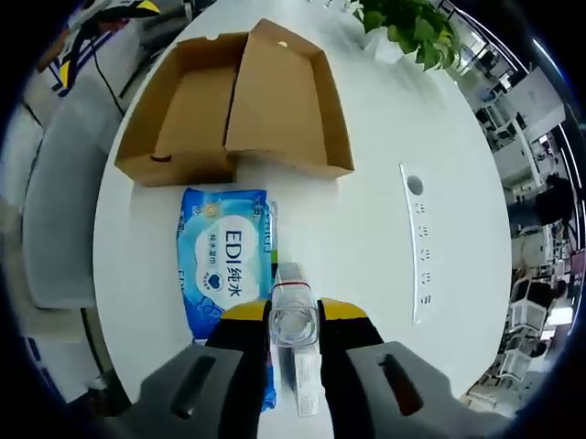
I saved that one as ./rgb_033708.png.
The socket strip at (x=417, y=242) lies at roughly 28 cm from the camera.
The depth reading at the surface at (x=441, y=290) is 27 cm.
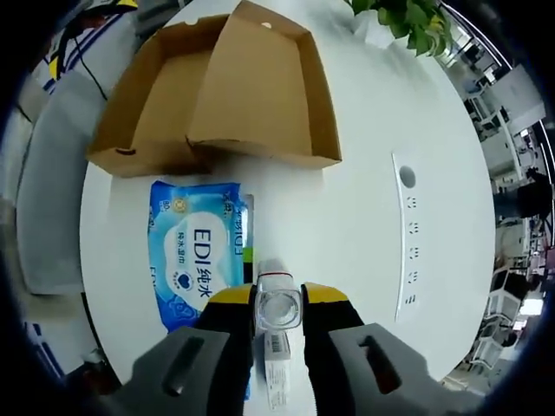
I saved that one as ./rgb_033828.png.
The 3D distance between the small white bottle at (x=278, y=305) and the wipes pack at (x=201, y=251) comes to 11 cm.
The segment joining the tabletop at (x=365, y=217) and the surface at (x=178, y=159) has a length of 24 cm.
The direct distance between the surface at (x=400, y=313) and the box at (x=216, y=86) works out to 41 cm.
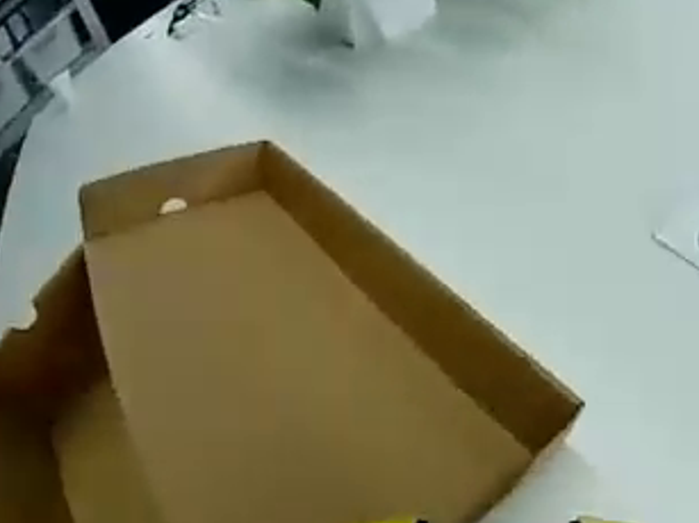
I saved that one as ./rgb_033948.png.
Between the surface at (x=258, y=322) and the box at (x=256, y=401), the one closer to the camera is the box at (x=256, y=401).
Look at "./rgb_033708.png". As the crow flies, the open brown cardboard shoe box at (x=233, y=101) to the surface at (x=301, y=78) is 18 cm.
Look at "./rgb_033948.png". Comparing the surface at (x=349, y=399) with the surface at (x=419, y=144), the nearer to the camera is the surface at (x=349, y=399).
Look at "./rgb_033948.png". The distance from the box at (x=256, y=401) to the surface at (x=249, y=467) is 4 cm.
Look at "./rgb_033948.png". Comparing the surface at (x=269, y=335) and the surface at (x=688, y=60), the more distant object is the surface at (x=688, y=60).
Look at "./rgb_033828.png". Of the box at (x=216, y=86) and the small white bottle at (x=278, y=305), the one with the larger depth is the box.
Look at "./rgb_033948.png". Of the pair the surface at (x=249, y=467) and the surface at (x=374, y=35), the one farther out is the surface at (x=374, y=35).
